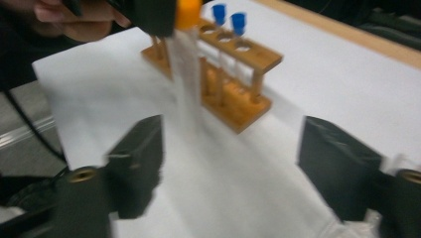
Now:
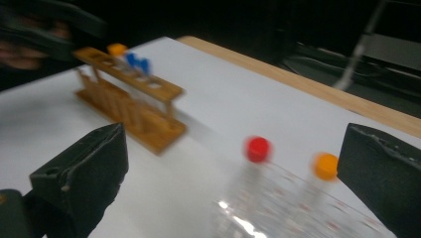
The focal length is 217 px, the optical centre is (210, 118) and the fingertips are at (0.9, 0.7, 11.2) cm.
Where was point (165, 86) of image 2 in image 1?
[260, 51]
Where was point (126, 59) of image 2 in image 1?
[212, 13]
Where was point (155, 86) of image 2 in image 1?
[246, 50]
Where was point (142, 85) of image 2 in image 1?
[230, 48]
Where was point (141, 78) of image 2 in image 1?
[228, 40]
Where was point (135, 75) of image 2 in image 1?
[220, 35]
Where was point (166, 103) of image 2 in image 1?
[256, 71]
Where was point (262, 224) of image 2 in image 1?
out of view
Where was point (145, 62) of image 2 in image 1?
[240, 18]
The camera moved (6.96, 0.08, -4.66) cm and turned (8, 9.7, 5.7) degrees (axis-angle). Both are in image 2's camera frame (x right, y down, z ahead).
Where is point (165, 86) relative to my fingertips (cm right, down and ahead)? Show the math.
In image 1: (260, 51)
Lens distortion: small
With the camera's turn undone = (260, 51) rotated by (-8, -9.7, -5.7) degrees = (216, 82)
Disparity in x = 216 - 165 = 51 px
Pixels from centre = 216 - 210 = 6 px
Depth = (focal length * move right - pixels from centre * move ahead) / disparity = (217 * 6.96 - 6 * (-4.66)) / 51 = (1510.32 - (-27.96)) / 51 = 1538.28 / 51 = 30.2 cm
Right of the camera = (x - centre x) * depth / focal length = (165 - 210) * 30.2 / 217 = -6.3 cm
Down from the camera = (y - centre y) * depth / focal length = (86 - 118) * 30.2 / 217 = -4.5 cm
Offset = (right, down, depth) - fingertips = (-6.3, -4.5, 30.2) - (0.9, 0.7, 11.2) = (-7.2, -5.2, 19.0) cm
Between the fingers? no
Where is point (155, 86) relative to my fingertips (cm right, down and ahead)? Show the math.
In image 1: (246, 50)
Lens distortion: small
With the camera's turn undone = (246, 50) rotated by (-8, -9.7, -5.7) degrees = (203, 81)
Disparity in x = 203 - 155 = 48 px
Pixels from centre = 203 - 210 = -7 px
Depth = (focal length * move right - pixels from centre * move ahead) / disparity = (217 * 6.96 - (-7) * (-4.66)) / 48 = (1510.32 - 32.62) / 48 = 1477.7 / 48 = 30.8 cm
Right of the camera = (x - centre x) * depth / focal length = (155 - 210) * 30.8 / 217 = -7.8 cm
Down from the camera = (y - centre y) * depth / focal length = (86 - 118) * 30.8 / 217 = -4.5 cm
Offset = (right, down, depth) - fingertips = (-7.8, -4.5, 30.8) - (0.9, 0.7, 11.2) = (-8.7, -5.2, 19.6) cm
Between the fingers? no
